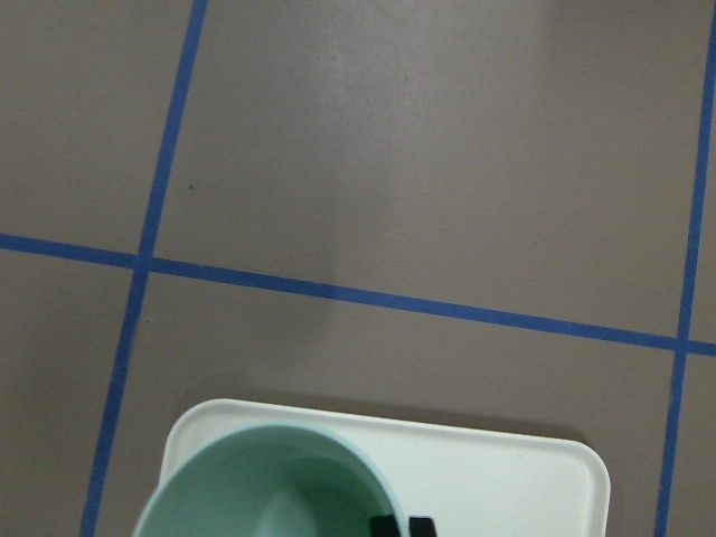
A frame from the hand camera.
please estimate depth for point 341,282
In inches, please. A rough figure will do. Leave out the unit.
14
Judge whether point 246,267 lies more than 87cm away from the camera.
nope
